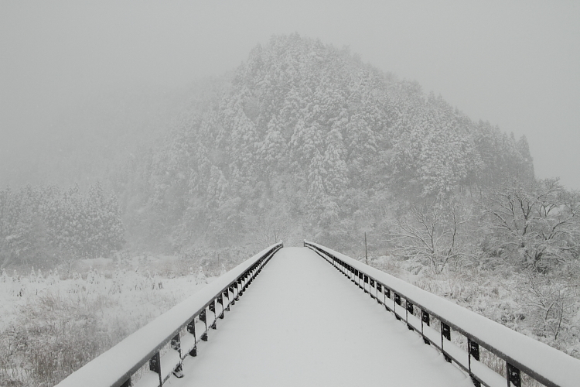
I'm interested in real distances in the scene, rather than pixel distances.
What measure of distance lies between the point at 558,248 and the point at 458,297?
14.9 metres

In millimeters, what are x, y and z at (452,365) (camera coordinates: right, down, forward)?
(1912, 2021, 4488)

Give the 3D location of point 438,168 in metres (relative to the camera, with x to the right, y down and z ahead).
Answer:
(27.46, -4.64, 70.50)

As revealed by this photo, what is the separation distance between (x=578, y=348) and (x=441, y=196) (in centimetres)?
5990

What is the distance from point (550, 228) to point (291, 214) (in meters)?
54.2

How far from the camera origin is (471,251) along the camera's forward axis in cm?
3250

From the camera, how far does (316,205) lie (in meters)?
68.9

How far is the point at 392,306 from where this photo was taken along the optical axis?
7.48 m

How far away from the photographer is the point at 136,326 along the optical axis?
10.0 meters

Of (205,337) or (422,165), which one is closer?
(205,337)

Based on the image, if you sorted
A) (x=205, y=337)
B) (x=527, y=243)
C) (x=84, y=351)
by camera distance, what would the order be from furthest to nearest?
(x=527, y=243), (x=84, y=351), (x=205, y=337)

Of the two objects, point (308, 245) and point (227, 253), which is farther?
point (227, 253)

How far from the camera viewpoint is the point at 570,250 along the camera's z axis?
2619 centimetres

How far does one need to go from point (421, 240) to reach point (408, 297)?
2456 cm

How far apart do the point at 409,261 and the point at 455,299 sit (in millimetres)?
14768

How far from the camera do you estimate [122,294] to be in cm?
1309

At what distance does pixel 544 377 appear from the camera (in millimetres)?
2426

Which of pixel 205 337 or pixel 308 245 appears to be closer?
pixel 205 337

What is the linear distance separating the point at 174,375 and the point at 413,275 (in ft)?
67.2

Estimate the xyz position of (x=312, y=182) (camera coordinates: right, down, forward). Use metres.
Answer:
(4.25, -2.09, 71.25)

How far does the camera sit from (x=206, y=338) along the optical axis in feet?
19.5

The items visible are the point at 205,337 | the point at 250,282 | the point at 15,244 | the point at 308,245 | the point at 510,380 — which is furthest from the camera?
the point at 15,244

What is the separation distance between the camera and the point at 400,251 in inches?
1208
